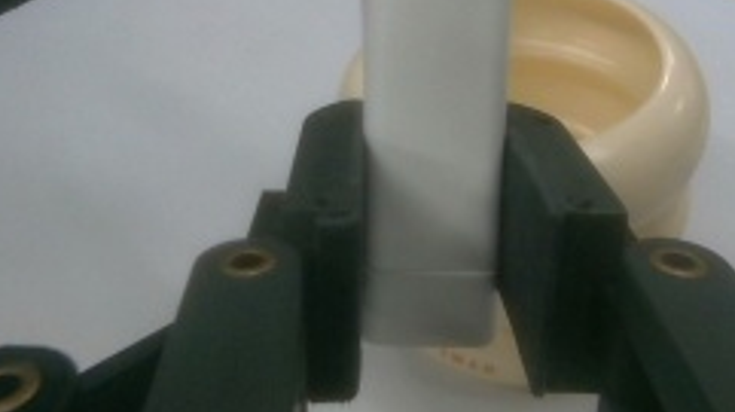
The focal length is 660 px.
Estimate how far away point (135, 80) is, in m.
0.376
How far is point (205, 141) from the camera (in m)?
0.327
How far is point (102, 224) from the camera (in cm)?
29.4
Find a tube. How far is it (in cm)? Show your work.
Pixel: (440, 35)
Edge pixels: (364, 45), (507, 45)
Span in the image = 507 − 364 = 143 px
Actual span ≈ 1.9 cm
Distance from the camera = focal length × actual span / span in the image = 660 × 1.9 / 143 = 8.8 cm
